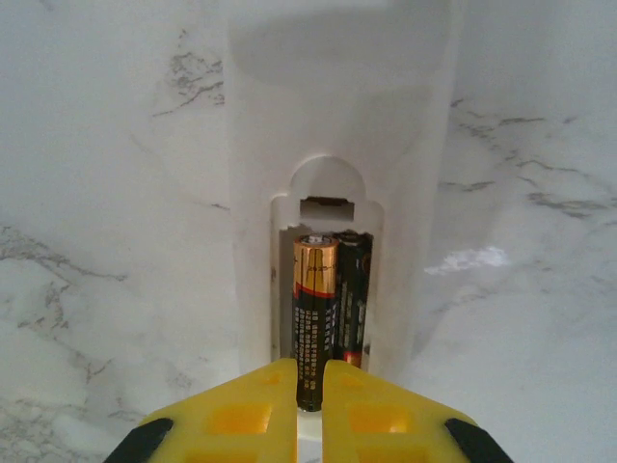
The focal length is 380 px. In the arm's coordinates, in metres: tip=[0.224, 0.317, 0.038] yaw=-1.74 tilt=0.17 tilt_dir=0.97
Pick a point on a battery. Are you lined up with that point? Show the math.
Battery: pixel (313, 250)
Spot straight below the gripper: (324, 319)
Offset right in the image ≈ 0.000 m
Offset up in the image ≈ 0.034 m
Image right, in the arm's axes = (cos(yaw), sin(yaw)) = (cos(-1.74), sin(-1.74)) = (-0.168, -0.986)
Image up, in the arm's axes = (-sin(yaw), cos(yaw)) = (0.986, -0.168)
Move = offset right × image right + offset up × image up = 0.000 × (-0.168, -0.986) + 0.034 × (0.986, -0.168) = (0.034, -0.006) m
Goal = tip + move = (0.224, 0.317) + (0.034, -0.006) = (0.258, 0.311) m
Distance to move = √(0.034² + (-0.006)²) = 0.035 m
Lined up (within 0.02 m)? 0.035 ≥ 0.02, so no
